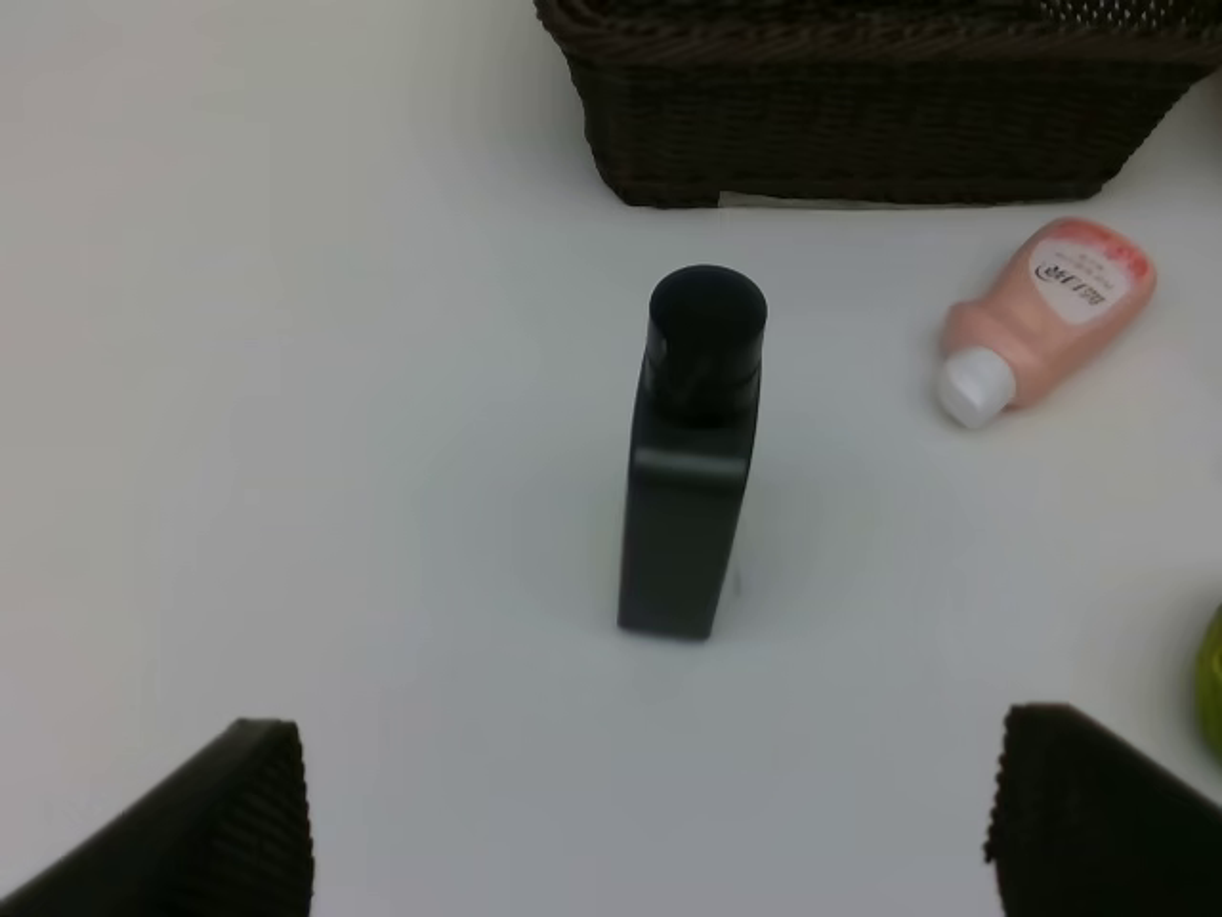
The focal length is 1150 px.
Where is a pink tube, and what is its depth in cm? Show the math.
Pixel: (1041, 316)
Edges: (997, 280), (1077, 369)
Apparent size = √((1077 - 997)² + (369 - 280)²) = 120 px
Actual size ≈ 4.8 cm
Distance = focal length · actual size / apparent size = 1150 · 4.8 / 120 = 46.0 cm
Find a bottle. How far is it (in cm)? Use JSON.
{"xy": [692, 480], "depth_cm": 31.8}
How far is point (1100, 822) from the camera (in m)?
0.099
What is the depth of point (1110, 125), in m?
0.499
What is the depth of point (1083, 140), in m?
0.507
